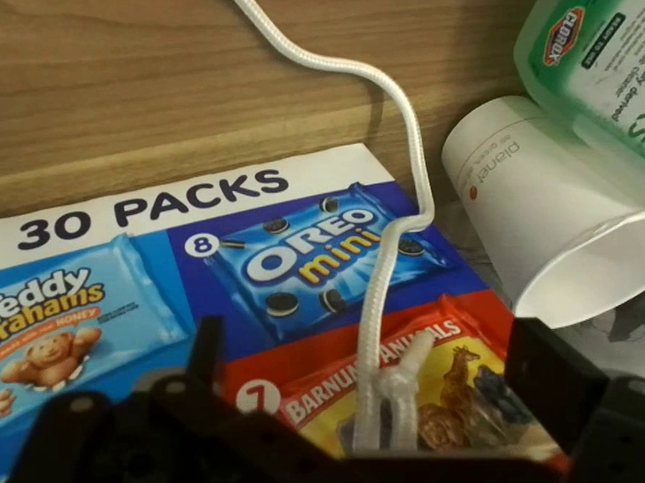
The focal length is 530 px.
right or left: where does the white paper cup have to go to get to the box at (50, 300)? Left.
is the white paper cup less than 9 centimeters across Yes.
